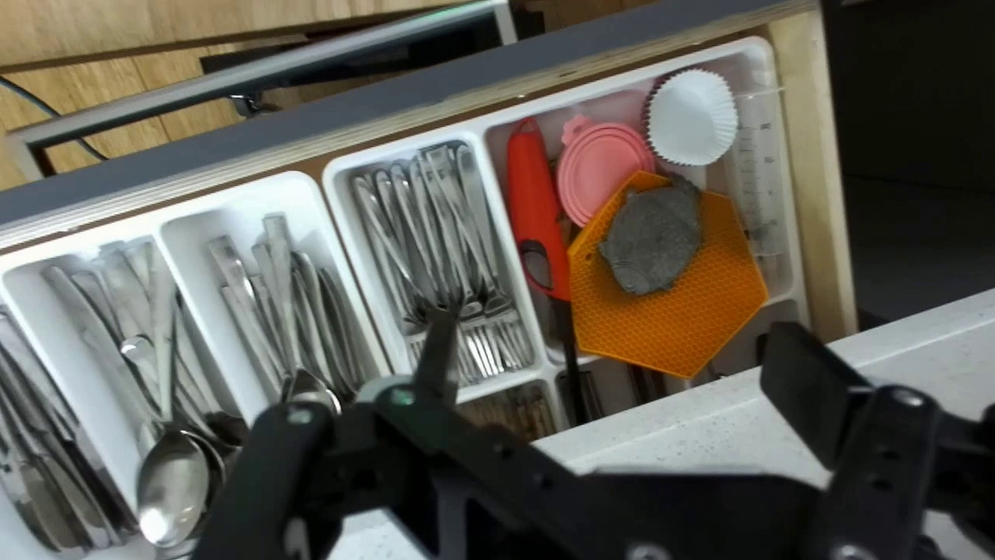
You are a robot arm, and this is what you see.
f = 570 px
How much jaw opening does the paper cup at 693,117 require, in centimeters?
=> Close to 7.3 centimeters.
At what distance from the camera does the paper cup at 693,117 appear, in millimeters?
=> I'd estimate 454 millimeters.
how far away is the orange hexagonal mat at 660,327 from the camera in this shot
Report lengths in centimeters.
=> About 49.4 centimeters.
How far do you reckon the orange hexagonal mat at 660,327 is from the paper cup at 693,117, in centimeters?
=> Looks like 17.5 centimeters.
